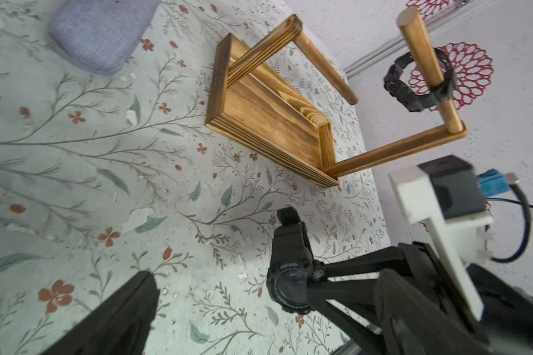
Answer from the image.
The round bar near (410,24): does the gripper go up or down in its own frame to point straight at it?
up
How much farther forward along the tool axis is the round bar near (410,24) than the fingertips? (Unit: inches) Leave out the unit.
7
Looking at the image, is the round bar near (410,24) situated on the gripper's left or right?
right
